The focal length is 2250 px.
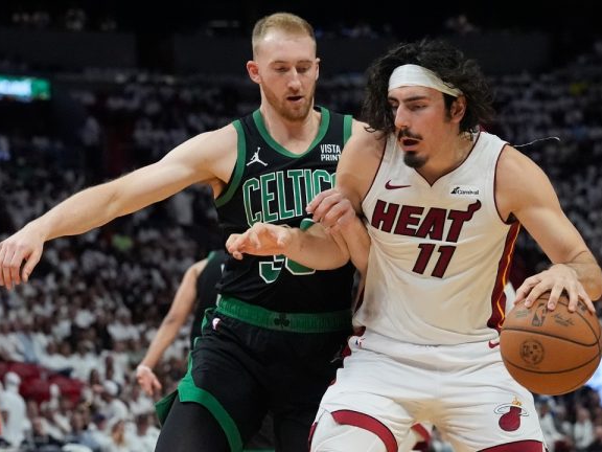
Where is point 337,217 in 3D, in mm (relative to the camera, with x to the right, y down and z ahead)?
(138, -34, 8624)

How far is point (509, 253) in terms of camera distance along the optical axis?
9062 mm

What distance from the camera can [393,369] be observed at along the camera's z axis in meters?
8.67

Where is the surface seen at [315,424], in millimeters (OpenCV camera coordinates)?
(54, 752, 8555)

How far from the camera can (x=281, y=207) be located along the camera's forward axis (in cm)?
964

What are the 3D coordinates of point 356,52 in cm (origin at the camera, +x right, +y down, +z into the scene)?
(158, -488, 6349)

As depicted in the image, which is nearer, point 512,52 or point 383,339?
point 383,339

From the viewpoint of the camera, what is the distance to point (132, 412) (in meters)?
27.0

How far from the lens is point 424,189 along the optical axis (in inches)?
345

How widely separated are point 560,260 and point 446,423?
2.70ft

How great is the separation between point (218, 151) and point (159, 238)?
34.8 metres

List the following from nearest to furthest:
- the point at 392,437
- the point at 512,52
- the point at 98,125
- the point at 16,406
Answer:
the point at 392,437, the point at 16,406, the point at 98,125, the point at 512,52

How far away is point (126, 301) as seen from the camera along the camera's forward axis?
124ft

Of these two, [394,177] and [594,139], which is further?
[594,139]

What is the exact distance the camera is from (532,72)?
63840 mm

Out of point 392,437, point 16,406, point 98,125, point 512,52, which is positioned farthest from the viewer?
point 512,52

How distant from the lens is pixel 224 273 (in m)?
10.1

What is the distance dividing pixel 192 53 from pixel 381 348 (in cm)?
5275

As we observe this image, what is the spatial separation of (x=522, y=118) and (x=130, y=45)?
10.5 meters

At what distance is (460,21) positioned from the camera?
215 feet

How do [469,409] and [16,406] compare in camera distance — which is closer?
[469,409]

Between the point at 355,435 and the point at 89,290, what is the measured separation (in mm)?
27824

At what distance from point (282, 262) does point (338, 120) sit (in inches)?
34.9
